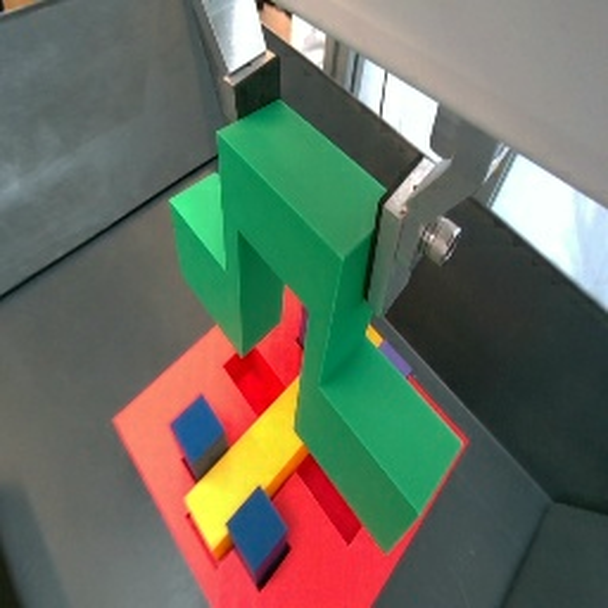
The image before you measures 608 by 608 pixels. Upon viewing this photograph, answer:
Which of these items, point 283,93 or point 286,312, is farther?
point 283,93

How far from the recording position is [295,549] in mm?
291

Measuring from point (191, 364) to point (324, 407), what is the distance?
0.23 metres

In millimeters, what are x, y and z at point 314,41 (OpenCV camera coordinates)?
(33, -381, 714)

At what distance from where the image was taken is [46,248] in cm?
45.1

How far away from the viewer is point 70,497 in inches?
13.61

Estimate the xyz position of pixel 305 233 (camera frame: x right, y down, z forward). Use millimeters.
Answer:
(3, -17, 122)

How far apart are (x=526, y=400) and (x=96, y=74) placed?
580 millimetres

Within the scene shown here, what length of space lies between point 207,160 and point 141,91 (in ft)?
0.36

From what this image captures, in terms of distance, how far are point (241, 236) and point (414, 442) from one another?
0.314 feet

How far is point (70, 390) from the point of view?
391 mm

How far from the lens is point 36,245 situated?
1.463 feet

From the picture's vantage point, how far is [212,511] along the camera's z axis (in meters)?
0.27

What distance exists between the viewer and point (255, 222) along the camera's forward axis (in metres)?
0.14

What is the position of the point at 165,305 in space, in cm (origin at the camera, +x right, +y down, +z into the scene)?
(-15.9, 0.1, 44.5)

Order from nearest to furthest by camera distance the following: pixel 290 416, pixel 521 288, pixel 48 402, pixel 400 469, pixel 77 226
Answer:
pixel 400 469 < pixel 290 416 < pixel 521 288 < pixel 48 402 < pixel 77 226

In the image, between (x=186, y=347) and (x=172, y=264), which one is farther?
(x=172, y=264)

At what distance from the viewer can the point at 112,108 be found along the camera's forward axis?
19.20 inches

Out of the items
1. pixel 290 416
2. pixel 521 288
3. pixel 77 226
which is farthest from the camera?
pixel 77 226

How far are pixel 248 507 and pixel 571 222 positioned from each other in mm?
487

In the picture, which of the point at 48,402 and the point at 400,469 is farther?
the point at 48,402

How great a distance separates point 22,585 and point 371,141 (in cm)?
45.3

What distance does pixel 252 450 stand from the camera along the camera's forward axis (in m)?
0.29
